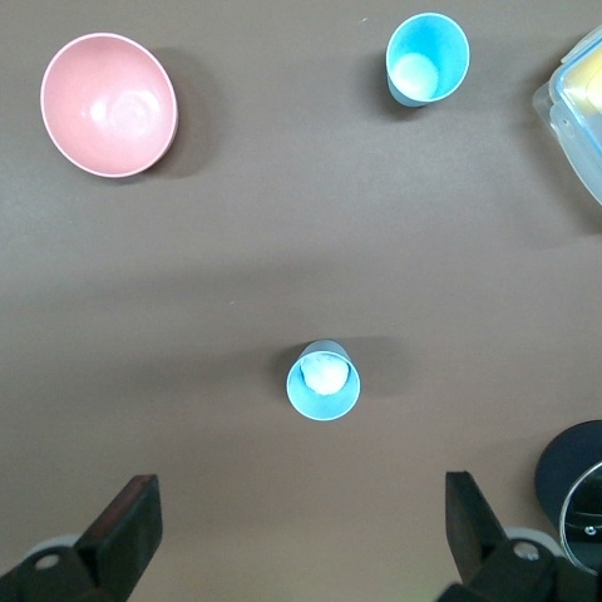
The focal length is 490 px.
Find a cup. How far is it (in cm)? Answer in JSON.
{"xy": [429, 49], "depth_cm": 51.0}
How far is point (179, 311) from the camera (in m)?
0.581
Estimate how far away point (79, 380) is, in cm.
59.9
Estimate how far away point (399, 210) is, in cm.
55.7
